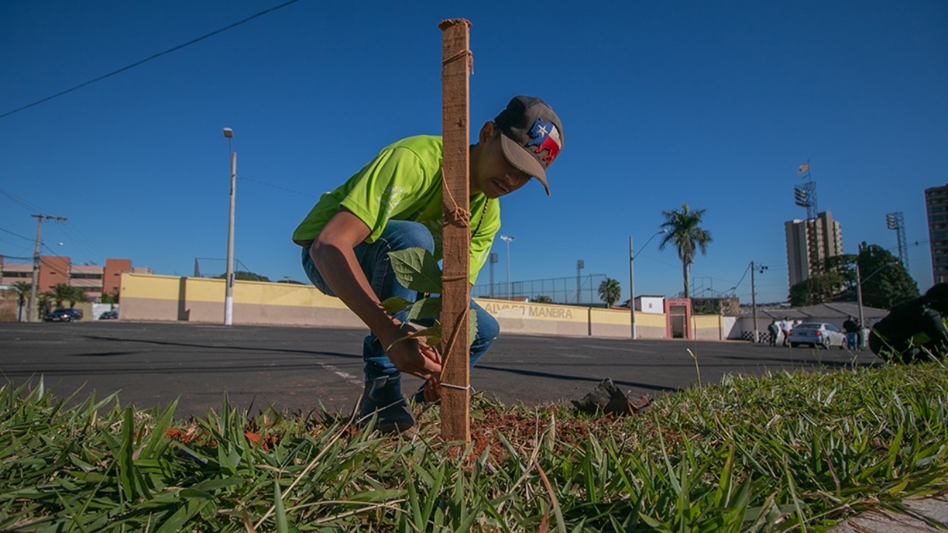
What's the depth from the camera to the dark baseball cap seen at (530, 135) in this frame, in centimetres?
Somewhere near 155.2 cm.

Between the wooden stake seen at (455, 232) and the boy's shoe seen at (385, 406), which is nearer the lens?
The wooden stake is in front.

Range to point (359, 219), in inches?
Estimated at 57.5 in.

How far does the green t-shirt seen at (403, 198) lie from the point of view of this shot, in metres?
Around 1.564 m.

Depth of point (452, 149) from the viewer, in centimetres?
About 140.9 cm from the camera.

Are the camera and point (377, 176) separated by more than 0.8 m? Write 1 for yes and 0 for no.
1

